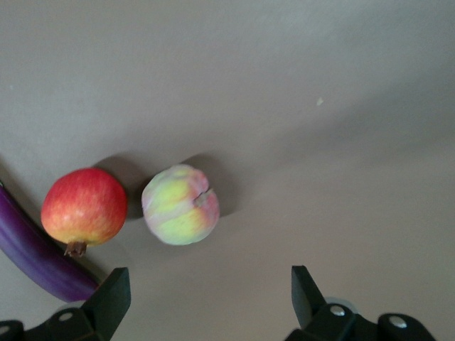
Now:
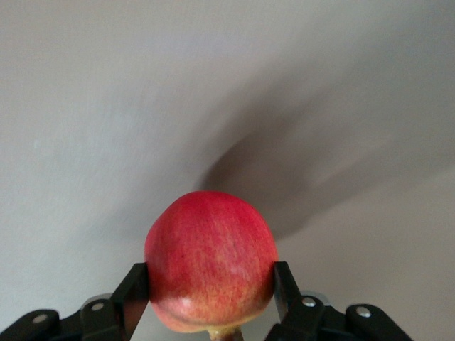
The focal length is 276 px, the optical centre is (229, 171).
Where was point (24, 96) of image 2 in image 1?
[16, 53]
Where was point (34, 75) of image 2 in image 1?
[29, 42]
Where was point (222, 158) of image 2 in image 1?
[140, 126]
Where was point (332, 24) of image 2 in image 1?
[213, 66]
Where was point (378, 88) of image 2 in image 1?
[233, 106]
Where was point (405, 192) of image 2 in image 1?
[245, 172]
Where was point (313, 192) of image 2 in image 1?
[192, 161]
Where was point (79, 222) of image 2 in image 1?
[25, 151]
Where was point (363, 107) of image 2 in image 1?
[225, 115]
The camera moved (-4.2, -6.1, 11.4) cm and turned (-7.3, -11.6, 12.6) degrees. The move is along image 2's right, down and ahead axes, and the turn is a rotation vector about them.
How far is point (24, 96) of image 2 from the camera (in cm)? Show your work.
Same point in image 1: (16, 53)
Lens distortion: small
Corrected for the turn = (16, 53) rotated by (7.3, 11.6, -12.6) degrees = (65, 69)
Disparity in x = 65 − 24 = 41 px
Pixels from centre = 65 − 229 = -164 px
Depth = (focal length × move right − pixels from centre × move ahead) ÷ disparity = (276 × (-4.2) − (-164) × 11.4) ÷ 41 = (-1159.2 − (-1869.6)) ÷ 41 = 710.4 ÷ 41 = 17.3 cm
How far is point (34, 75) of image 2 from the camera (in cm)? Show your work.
Same point in image 1: (29, 42)
Lens distortion: small
Corrected for the turn = (29, 42) rotated by (7.3, 11.6, -12.6) degrees = (72, 55)
Disparity in x = 72 − 34 = 38 px
Pixels from centre = 72 − 229 = -157 px
Depth = (focal length × move right − pixels from centre × move ahead) ÷ disparity = (276 × (-4.2) − (-157) × 11.4) ÷ 38 = (-1159.2 − (-1789.8)) ÷ 38 = 630.6 ÷ 38 = 16.6 cm
